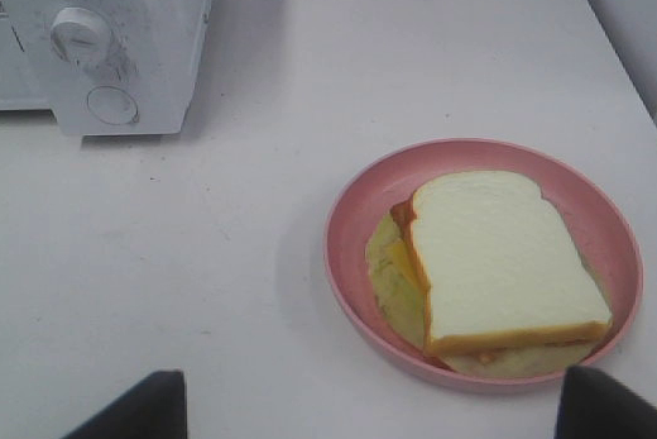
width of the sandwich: 12.5 centimeters
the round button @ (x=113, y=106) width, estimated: 3.5 centimeters
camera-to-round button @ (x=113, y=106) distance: 48.5 centimeters
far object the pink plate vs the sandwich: the pink plate
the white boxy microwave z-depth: 42.9 centimeters
